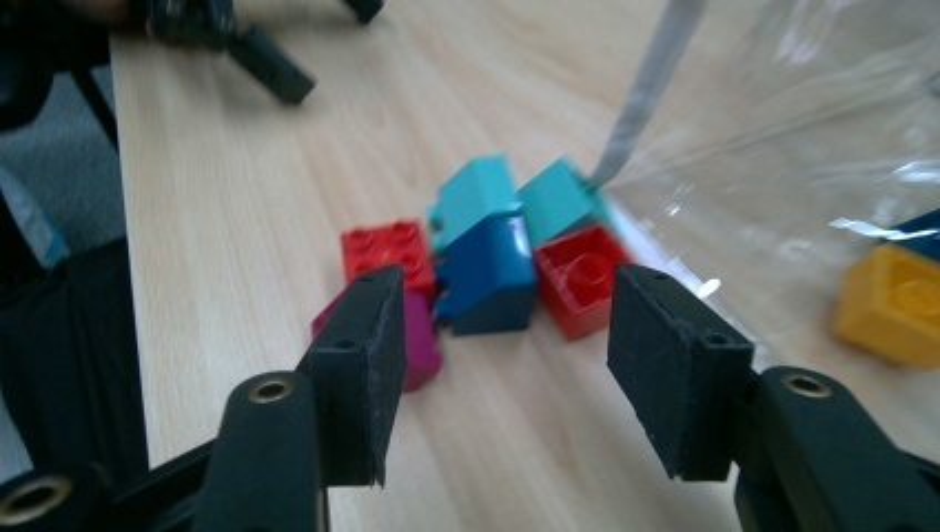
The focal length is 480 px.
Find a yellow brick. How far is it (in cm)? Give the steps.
Pixel: (892, 304)
Endpoints: (885, 244), (885, 357)
Size in pixels = 357 − 244 = 113 px
Real size ≈ 4.0 cm
Depth = focal length × real size ÷ size in pixels = 480 × 4.0 ÷ 113 = 17.0 cm
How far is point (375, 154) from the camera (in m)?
0.24
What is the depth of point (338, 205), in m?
0.22
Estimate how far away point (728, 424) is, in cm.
7.3
